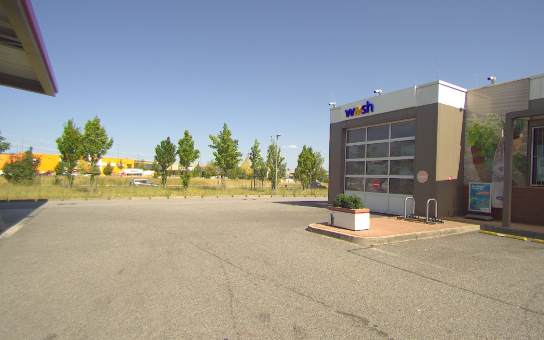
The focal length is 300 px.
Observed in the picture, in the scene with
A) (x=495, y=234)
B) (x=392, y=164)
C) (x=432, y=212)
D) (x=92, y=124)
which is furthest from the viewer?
(x=92, y=124)

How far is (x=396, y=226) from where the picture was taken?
7560 millimetres

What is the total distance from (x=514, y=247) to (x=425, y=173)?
13.8ft

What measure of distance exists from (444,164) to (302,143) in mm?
25536

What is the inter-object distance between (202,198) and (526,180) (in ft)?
48.2

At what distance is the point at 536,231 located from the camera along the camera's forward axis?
25.5 ft

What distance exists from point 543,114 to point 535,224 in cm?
317

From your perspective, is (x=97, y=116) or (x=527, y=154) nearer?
(x=527, y=154)

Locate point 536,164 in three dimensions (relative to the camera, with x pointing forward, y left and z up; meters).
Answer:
(9.25, -7.94, 0.16)

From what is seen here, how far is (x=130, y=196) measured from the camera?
1779 centimetres

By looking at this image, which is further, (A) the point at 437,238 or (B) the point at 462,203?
(B) the point at 462,203

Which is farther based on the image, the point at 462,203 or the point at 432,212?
the point at 462,203

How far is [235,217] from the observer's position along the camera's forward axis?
32.7 ft

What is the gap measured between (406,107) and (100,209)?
39.8 feet

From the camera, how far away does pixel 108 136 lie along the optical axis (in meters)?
21.8

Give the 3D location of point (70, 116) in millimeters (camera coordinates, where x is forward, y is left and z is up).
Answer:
(25280, 17035, 4302)

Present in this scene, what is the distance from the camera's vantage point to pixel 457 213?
10.8 m

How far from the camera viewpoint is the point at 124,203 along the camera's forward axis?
543 inches

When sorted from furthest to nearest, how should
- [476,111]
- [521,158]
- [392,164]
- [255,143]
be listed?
[255,143]
[392,164]
[476,111]
[521,158]

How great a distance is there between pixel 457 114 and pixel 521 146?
2170 mm

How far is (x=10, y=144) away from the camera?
24421 millimetres

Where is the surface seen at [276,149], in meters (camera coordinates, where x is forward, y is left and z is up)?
(30.72, -0.43, 2.02)

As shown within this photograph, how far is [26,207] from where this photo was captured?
11561mm
